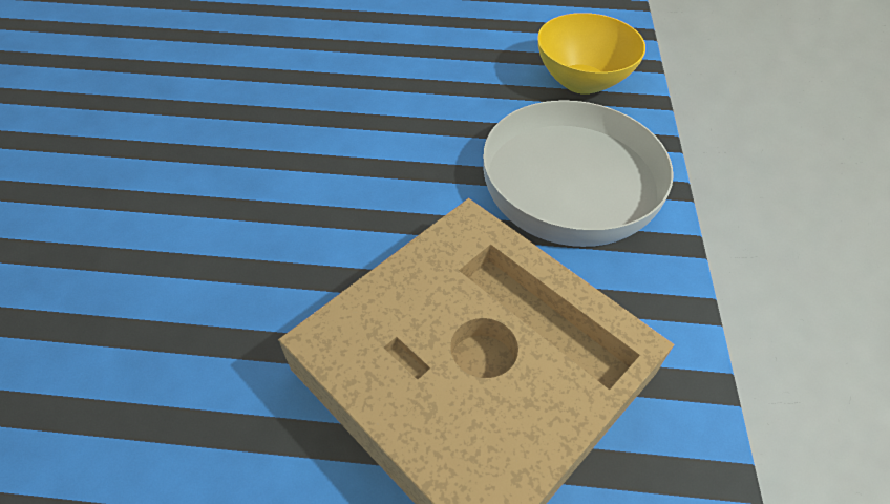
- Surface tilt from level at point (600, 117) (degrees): 83 degrees
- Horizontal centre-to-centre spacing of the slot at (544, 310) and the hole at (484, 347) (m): 0.042 m
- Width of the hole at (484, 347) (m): 0.036 m
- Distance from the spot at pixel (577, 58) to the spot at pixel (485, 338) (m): 0.309 m
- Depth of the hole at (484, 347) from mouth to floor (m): 0.019 m
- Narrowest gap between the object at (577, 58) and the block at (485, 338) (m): 0.161 m
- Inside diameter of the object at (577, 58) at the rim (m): 0.086 m
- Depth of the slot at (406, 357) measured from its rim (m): 0.008 m
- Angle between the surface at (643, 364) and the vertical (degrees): 90 degrees
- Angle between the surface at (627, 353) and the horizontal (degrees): 89 degrees
